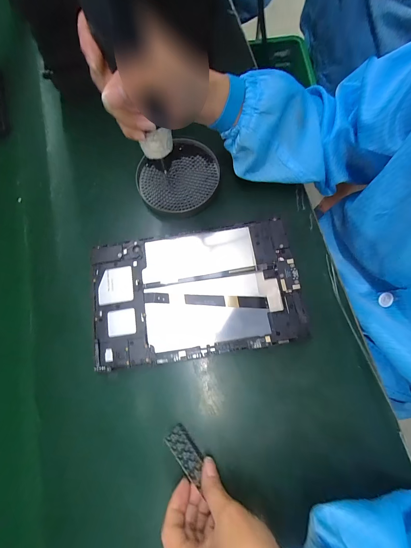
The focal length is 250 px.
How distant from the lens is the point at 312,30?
0.513 m

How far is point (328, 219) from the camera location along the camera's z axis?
417mm

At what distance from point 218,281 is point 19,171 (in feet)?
1.178

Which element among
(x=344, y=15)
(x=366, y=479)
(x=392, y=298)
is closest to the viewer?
(x=366, y=479)

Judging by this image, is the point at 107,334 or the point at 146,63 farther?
the point at 107,334

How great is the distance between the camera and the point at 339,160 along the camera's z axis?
312mm

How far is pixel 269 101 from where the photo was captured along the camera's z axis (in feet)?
0.852

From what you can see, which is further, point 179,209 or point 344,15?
point 344,15

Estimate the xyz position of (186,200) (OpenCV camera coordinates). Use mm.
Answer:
(-26, -102, 345)

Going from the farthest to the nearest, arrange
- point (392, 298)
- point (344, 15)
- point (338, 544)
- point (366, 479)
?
point (344, 15) > point (392, 298) > point (366, 479) > point (338, 544)

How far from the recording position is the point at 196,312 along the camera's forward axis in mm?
288

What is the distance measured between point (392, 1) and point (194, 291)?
515mm

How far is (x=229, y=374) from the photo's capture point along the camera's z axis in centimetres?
29.6

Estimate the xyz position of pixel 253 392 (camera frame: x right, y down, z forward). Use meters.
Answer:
(0.056, 0.138, 0.291)

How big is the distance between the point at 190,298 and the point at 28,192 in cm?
30.8

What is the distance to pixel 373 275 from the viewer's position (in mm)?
332

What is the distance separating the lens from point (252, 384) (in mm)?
293

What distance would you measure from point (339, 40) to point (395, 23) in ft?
0.314

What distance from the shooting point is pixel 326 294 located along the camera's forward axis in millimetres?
308

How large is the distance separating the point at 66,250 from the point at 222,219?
0.786 feet

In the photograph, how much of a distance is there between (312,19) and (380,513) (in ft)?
2.551

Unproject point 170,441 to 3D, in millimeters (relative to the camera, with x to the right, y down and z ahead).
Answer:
(-37, 174, 260)

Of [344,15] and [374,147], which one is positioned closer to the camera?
[374,147]
